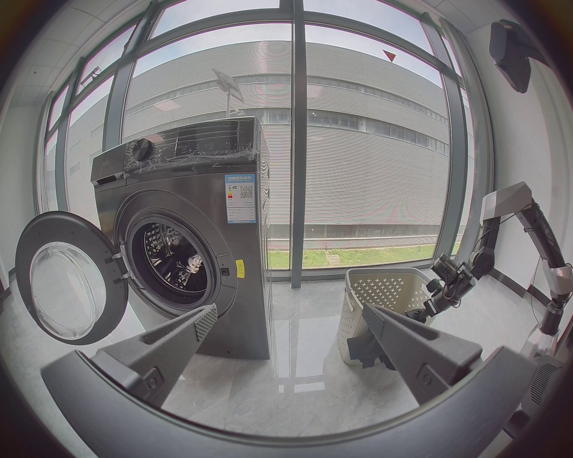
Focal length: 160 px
How far is it from the drum at [170, 262] over to the spot at [250, 360], in meters? Answer in JSON.
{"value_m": 0.520}
How far is it from the spot at [228, 208] over to the spot at [323, 195], in meters? Answer in JSON.
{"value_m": 0.793}
How far is it from the spot at [282, 245] over to the spot at [306, 227], in meters? Answer in JSON.
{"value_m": 0.209}
How far is it from the spot at [361, 217] over to the spot at [250, 357], in meters? Answer in JSON.
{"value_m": 1.080}
What's the distance to the drum at [170, 262] from the camera position, in meters? Answer in JSON.
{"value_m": 0.478}
Find the depth of the spot at [250, 357]. In meters, please. Answer in JSON.
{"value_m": 0.520}
I need to know: is the spot at [250, 360] over 0.23 m from the camera? Answer in JSON.
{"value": true}
